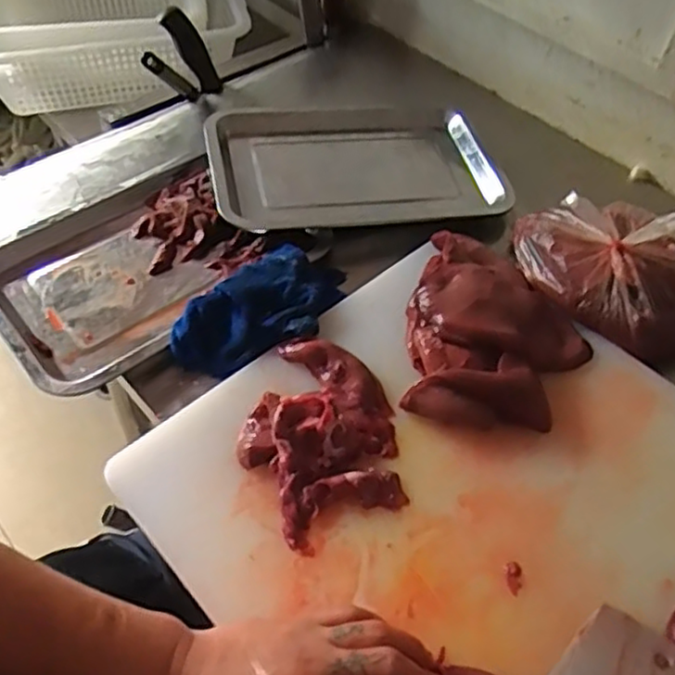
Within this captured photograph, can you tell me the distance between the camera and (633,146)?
777 mm

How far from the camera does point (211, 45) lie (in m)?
0.906

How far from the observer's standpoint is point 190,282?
0.647 meters

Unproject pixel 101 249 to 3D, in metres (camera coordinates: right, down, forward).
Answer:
(-0.231, -0.086, 0.669)

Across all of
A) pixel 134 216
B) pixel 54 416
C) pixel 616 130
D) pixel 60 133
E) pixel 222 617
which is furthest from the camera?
pixel 54 416

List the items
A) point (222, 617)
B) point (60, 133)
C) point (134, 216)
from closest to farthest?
1. point (222, 617)
2. point (134, 216)
3. point (60, 133)

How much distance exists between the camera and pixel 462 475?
0.519 metres

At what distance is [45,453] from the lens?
141.8cm

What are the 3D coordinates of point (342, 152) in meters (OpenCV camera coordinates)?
(0.006, -0.211, 0.779)

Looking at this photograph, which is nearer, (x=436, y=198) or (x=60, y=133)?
(x=436, y=198)

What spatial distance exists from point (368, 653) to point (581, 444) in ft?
0.816

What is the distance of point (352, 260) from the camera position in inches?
26.41

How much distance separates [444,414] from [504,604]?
143mm

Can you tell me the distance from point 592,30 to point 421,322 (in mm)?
407

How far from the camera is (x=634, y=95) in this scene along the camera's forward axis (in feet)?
2.451

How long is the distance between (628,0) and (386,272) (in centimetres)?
38.2

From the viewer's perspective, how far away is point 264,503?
1.643 ft

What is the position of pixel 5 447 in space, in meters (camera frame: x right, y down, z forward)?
(-0.689, 0.228, 1.417)

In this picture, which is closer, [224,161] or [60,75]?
[224,161]

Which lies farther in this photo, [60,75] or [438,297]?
[60,75]

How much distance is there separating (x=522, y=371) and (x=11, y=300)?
45.7cm

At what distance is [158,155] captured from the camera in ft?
2.482

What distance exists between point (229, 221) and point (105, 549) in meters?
0.330
